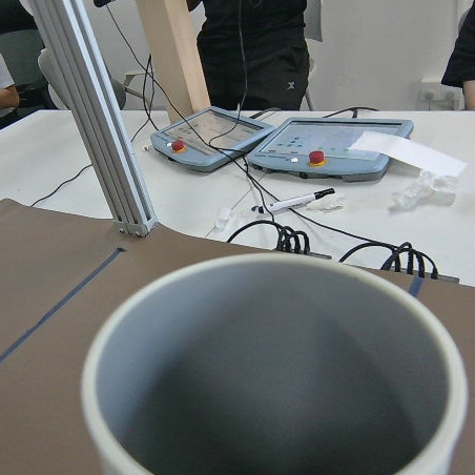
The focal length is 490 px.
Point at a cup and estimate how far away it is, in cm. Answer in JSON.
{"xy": [252, 369], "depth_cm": 15.3}
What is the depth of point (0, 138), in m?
1.661
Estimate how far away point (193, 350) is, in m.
0.144
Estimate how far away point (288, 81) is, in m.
1.488
